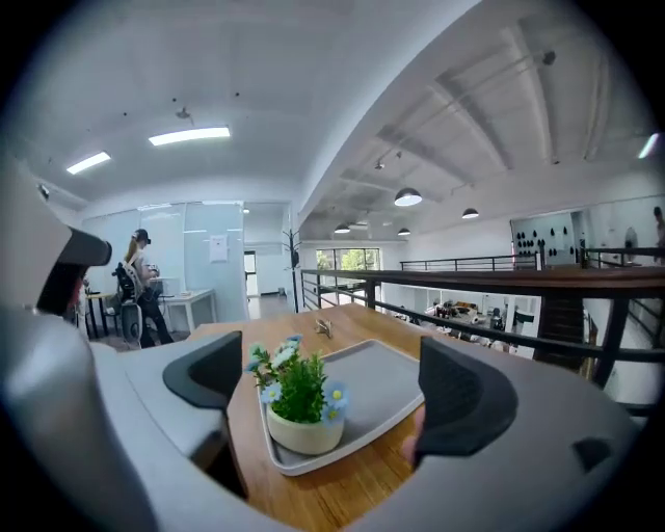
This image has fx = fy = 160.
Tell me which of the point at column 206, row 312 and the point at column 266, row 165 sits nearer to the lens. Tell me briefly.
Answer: Closer: the point at column 206, row 312
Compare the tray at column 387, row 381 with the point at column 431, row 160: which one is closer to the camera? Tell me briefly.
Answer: The tray at column 387, row 381.
